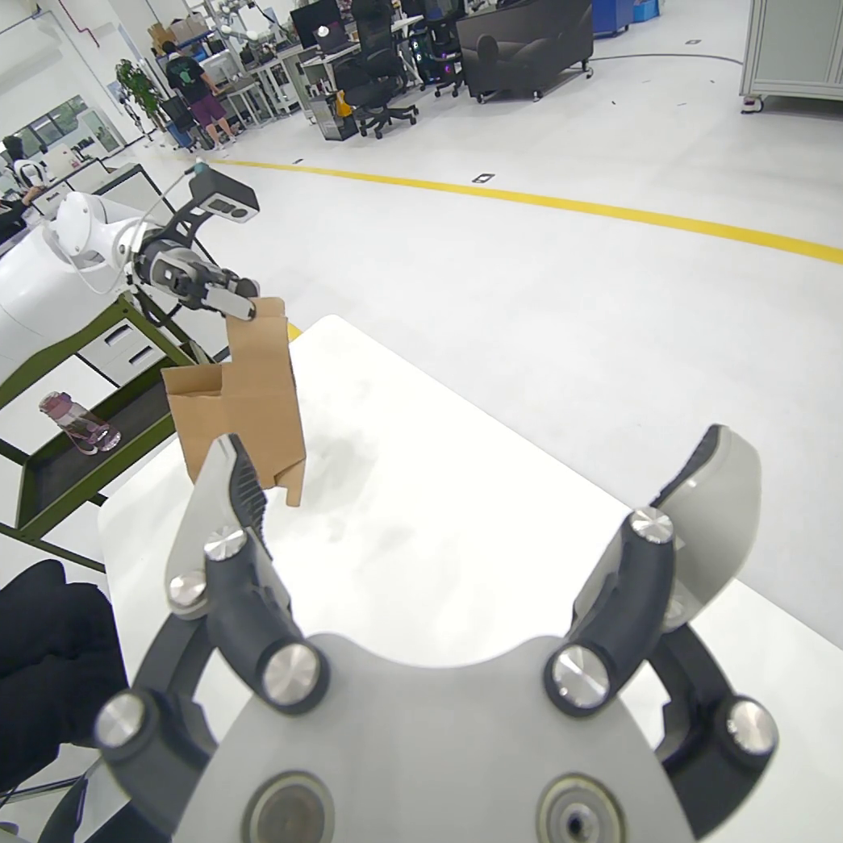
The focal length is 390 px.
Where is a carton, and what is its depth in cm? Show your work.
Pixel: (249, 403)
Edge pixels: (172, 416), (297, 399)
Apparent size = √((297 - 172)² + (416 - 399)²) = 126 px
Actual size ≈ 13.6 cm
Depth = focal length × actual size / apparent size = 390 × 13.6 / 126 = 42.1 cm
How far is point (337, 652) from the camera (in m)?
0.06
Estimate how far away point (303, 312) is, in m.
2.10
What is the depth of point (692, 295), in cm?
142.4
